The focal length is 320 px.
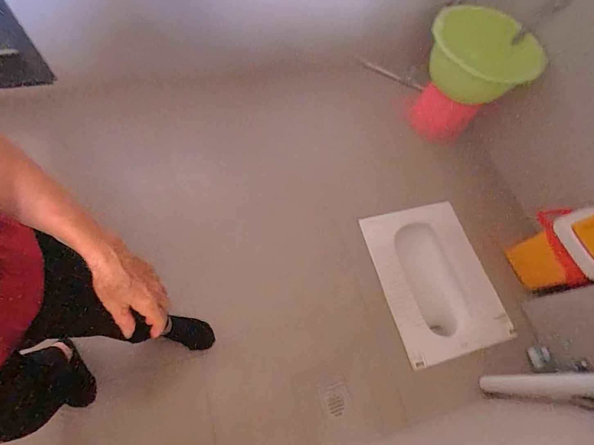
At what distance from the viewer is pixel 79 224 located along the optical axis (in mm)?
364

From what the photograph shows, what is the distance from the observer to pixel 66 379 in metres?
0.865

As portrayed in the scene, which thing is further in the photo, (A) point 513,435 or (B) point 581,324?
(B) point 581,324

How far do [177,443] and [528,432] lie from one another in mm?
1030

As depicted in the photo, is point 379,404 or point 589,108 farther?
point 589,108

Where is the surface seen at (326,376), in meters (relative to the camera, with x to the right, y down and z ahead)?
(0.101, 0.533, 1.114)

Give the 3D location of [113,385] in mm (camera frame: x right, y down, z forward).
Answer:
(-600, 533, 1050)

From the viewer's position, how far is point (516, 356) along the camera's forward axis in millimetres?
1166

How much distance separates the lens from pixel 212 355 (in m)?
1.124

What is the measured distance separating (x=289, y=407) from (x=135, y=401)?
504mm

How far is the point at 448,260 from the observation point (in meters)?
1.422

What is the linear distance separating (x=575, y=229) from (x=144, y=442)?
1.573m

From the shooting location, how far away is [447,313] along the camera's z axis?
131.1cm

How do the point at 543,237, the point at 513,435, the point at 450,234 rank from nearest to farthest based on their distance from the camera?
1. the point at 513,435
2. the point at 543,237
3. the point at 450,234

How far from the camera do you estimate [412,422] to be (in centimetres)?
102.4

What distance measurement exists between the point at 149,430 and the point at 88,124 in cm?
97.9

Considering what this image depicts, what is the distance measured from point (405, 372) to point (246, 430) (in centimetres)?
56.7

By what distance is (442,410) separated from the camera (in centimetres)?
103.8

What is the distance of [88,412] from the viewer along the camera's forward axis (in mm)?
1013

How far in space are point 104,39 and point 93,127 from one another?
0.410m

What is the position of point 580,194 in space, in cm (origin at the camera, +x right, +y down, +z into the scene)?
(126.7, -12.5, 143.5)

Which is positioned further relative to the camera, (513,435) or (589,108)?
(589,108)

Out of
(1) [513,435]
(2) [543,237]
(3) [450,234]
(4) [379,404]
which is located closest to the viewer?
(1) [513,435]
